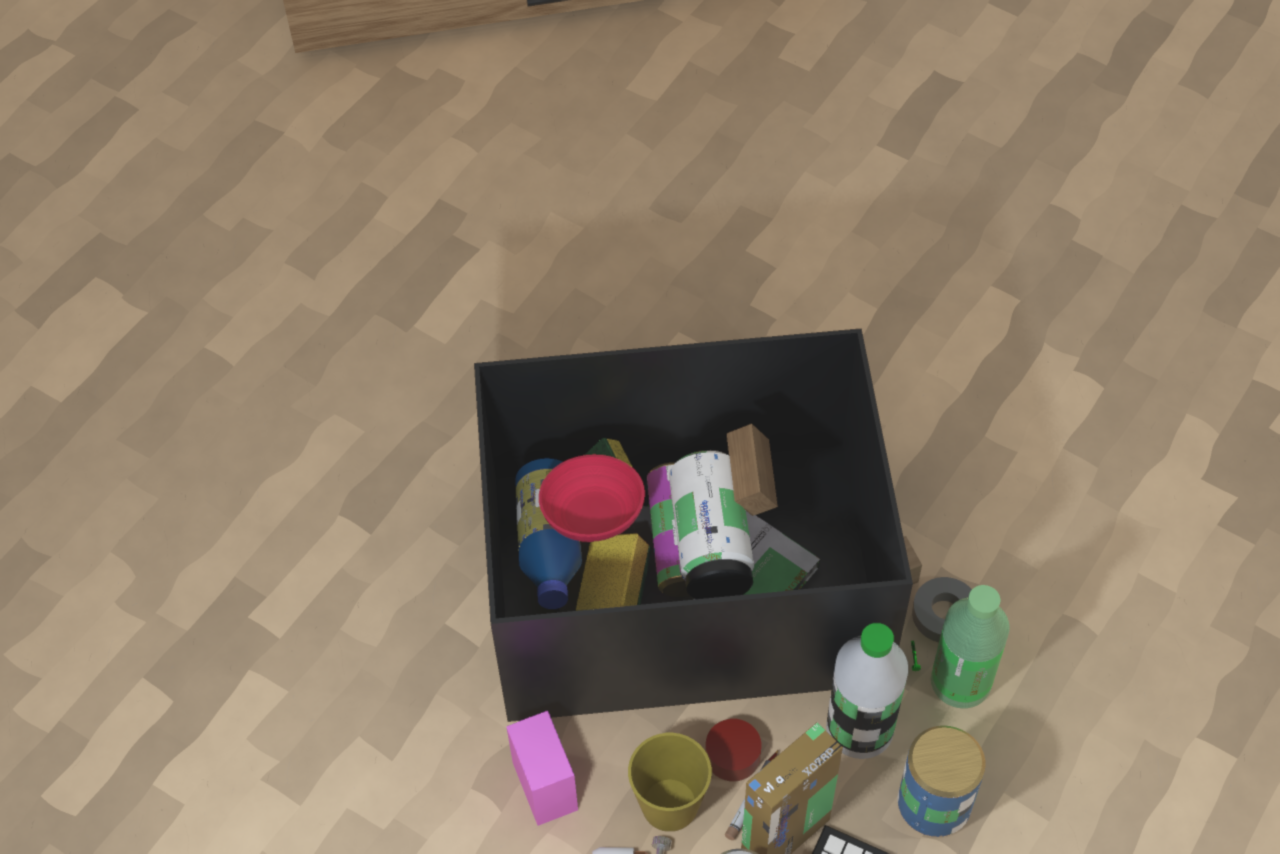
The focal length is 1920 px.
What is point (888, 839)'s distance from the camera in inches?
74.98

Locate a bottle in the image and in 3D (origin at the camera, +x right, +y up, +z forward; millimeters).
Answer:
[542, 540], at (-98, -115, 1935)

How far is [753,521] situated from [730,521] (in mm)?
175

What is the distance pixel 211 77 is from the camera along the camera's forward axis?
2481mm

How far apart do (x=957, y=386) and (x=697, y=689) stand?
500mm

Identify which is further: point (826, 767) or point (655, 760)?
point (655, 760)

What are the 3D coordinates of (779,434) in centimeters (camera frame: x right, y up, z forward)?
(15.4, -0.8, 212.1)

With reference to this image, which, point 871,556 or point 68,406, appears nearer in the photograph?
point 871,556

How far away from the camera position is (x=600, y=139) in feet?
7.916

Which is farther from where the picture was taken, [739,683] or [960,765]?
[739,683]

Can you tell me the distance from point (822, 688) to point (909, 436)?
1.097ft

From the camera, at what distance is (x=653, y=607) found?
1802 millimetres

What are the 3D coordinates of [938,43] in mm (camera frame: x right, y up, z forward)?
(388, 499, 2494)

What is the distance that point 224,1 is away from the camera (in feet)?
8.385

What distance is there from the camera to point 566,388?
2005mm

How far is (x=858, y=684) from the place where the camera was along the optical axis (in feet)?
6.003

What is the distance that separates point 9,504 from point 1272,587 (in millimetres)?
1383

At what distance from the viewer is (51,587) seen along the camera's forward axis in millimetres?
2074
